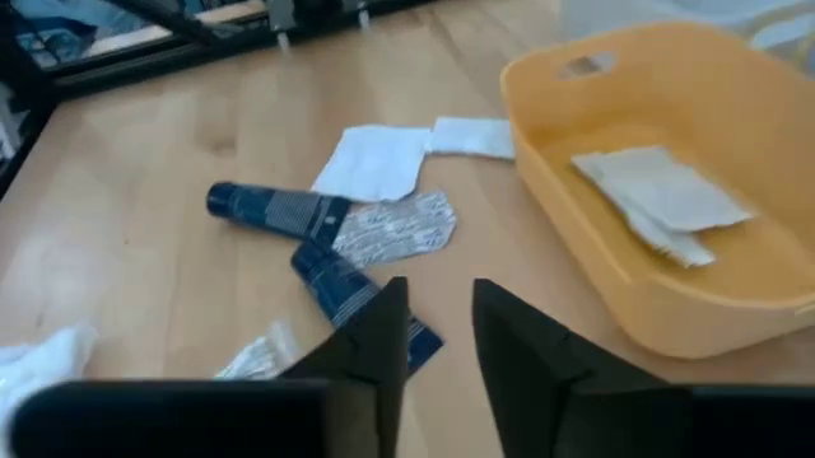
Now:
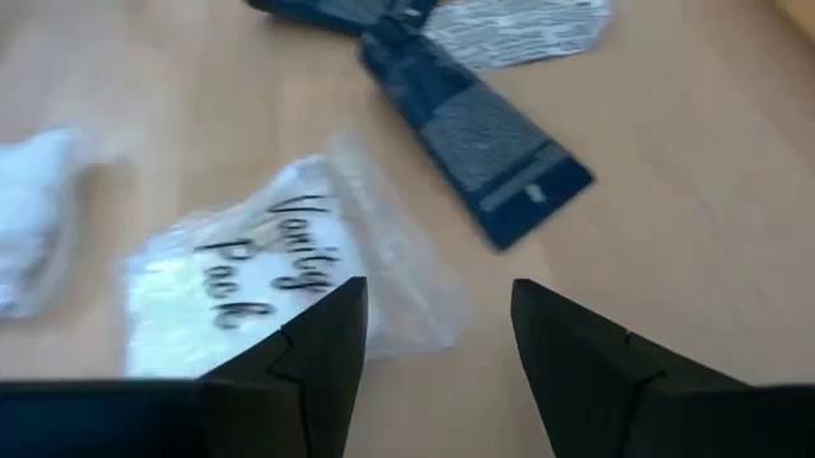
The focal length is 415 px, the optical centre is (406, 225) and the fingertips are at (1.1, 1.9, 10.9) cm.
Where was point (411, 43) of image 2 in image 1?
[326, 260]
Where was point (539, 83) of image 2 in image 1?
[411, 273]
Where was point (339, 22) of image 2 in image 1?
[280, 231]
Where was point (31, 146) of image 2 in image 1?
[50, 343]
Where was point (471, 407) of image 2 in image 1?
out of view
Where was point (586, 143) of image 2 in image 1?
[439, 316]
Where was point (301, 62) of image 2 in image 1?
[252, 257]
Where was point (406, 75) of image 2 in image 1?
[322, 281]
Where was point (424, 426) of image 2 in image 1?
out of view
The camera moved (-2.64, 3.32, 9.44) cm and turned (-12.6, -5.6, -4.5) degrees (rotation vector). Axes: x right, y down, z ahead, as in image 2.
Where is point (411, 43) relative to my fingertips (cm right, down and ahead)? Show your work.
In image 1: (326, 260)
Lens distortion: small
With the camera's turn undone = (326, 260) rotated by (12.6, 5.6, 4.5) degrees = (368, 164)
Shift in y = 164 − 43 = 121 px
Pixels from centre = 164 − 225 = -61 px
Depth = (focal length × move down − pixels from centre × move ahead) / shift = (415 × 3.32 − (-61) × 9.44) / 121 = (1377.8 − (-575.84)) / 121 = 1953.64 / 121 = 16.1 cm
Right of the camera = (x − centre x) × depth / focal length = (411 − 406) × 16.1 / 415 = 0.2 cm
Down from the camera = (y − centre y) × depth / focal length = (43 − 225) × 16.1 / 415 = -7.1 cm
Offset = (right, down, depth) − fingertips = (0.2, -7.1, 16.1) − (1.1, 1.9, 10.9) = (-0.9, -9.0, 5.2) cm
Between the fingers? no
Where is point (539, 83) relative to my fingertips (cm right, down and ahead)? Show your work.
In image 1: (411, 273)
Lens distortion: small
With the camera's turn undone = (411, 273) rotated by (12.6, 5.6, 4.5) degrees = (452, 183)
Shift in y = 183 − 83 = 100 px
Pixels from centre = 183 − 225 = -42 px
Depth = (focal length × move down − pixels from centre × move ahead) / shift = (415 × 3.32 − (-42) × 9.44) / 100 = (1377.8 − (-396.48)) / 100 = 1774.28 / 100 = 17.7 cm
Right of the camera = (x − centre x) × depth / focal length = (539 − 406) × 17.7 / 415 = 5.7 cm
Down from the camera = (y − centre y) × depth / focal length = (83 − 225) × 17.7 / 415 = -6.1 cm
Offset = (right, down, depth) − fingertips = (5.7, -6.1, 17.7) − (1.1, 1.9, 10.9) = (4.6, -8.0, 6.8) cm
Between the fingers? no
